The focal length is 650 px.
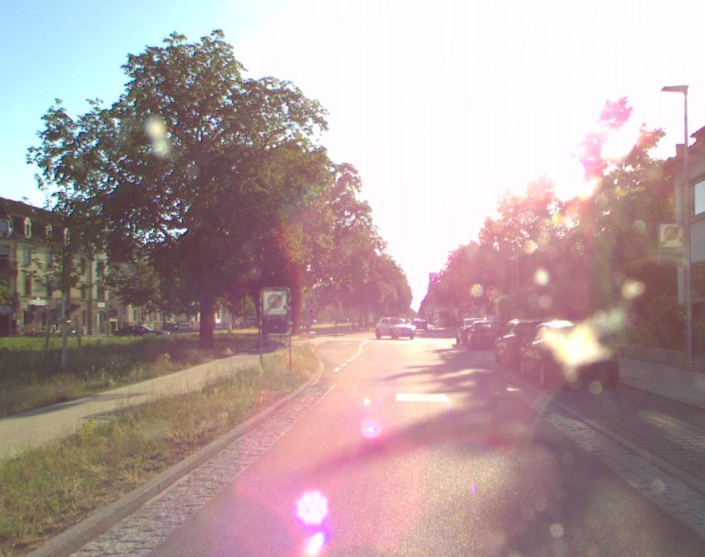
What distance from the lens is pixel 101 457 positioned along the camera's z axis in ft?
23.5

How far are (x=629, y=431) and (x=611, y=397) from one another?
3.68 metres

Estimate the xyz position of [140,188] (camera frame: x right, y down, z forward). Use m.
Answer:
(-7.54, -3.17, 24.73)

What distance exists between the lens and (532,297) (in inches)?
1430

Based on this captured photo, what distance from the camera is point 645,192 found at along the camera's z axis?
28630mm

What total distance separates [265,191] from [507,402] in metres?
17.6

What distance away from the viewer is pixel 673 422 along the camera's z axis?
29.3 feet

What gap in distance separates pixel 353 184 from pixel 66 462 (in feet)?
122

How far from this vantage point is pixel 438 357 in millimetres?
25683

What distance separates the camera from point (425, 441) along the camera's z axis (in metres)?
8.19

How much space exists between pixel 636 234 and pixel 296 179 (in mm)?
15126

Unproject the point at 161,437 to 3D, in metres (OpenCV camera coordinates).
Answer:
(-2.33, 1.97, 8.33)

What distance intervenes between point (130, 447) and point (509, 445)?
14.7 feet

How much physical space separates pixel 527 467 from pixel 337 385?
9.22 meters

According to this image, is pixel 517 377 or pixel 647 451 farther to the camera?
pixel 517 377

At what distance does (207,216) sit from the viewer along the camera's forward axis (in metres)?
22.0

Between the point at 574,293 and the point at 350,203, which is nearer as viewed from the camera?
the point at 574,293

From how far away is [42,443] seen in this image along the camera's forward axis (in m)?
8.40

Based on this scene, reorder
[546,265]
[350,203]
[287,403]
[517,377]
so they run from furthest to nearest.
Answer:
[546,265] > [350,203] > [517,377] > [287,403]

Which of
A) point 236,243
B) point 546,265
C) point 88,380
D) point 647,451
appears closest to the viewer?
point 647,451

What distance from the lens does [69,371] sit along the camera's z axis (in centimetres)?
1558

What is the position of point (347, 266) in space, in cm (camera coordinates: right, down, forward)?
(-9, -79, 4680)

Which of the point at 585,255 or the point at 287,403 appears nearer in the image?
the point at 287,403
